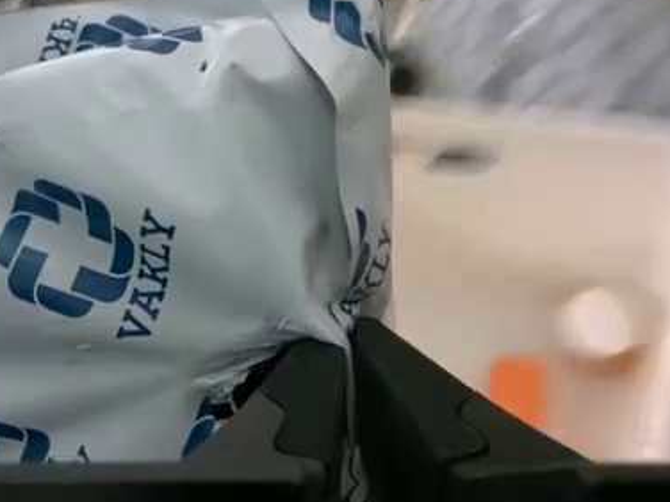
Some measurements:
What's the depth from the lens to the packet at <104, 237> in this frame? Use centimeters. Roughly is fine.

Approximately 9cm.

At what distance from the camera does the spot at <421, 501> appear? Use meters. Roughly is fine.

Looks like 0.07m.

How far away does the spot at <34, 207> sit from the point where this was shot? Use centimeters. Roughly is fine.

9cm.

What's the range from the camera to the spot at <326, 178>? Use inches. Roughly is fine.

That's 4in.

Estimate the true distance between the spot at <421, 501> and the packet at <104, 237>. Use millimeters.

My estimate is 61mm.

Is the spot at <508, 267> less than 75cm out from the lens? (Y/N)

Y

